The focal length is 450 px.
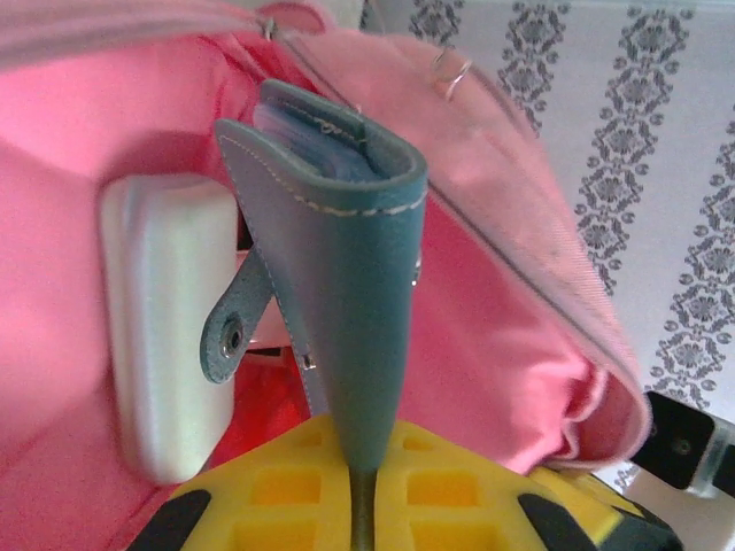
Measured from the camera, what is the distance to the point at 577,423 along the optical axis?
18.7cm

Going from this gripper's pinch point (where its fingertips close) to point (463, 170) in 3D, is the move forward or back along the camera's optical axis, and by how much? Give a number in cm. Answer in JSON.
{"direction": "forward", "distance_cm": 7.1}

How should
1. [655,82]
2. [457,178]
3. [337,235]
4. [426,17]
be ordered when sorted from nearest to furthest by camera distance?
1. [337,235]
2. [457,178]
3. [655,82]
4. [426,17]

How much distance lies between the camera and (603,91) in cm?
55.7

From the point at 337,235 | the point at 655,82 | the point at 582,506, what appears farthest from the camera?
the point at 655,82

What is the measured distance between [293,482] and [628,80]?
646mm

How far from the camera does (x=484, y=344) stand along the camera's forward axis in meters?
0.188

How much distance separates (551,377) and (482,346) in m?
0.029

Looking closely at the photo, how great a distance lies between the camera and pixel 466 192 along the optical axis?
16.4cm

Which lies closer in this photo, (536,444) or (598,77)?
(536,444)

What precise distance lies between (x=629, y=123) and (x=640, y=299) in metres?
0.218

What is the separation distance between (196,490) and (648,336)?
2.068ft

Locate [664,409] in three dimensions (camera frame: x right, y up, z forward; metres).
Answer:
(0.162, -0.069, 0.237)

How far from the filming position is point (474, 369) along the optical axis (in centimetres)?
19.2

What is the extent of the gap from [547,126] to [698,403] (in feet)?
1.287

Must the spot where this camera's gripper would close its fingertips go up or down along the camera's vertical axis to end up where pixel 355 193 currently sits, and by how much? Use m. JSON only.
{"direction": "up", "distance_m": 0.045}

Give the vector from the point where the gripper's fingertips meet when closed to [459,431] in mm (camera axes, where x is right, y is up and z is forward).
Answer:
(43, -32, 104)

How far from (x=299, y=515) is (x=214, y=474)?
0.017 metres

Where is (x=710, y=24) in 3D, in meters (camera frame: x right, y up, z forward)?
(0.403, 0.293, 0.515)

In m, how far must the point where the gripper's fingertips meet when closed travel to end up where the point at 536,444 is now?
0.120

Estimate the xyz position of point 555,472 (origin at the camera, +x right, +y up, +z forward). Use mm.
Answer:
(86, -85, 197)

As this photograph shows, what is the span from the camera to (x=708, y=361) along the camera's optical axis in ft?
1.777

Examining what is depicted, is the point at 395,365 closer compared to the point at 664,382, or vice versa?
the point at 395,365

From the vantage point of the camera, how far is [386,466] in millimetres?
71

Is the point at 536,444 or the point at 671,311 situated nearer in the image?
the point at 536,444

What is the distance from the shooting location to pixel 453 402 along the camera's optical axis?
0.655ft

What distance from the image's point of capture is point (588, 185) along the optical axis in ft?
1.873
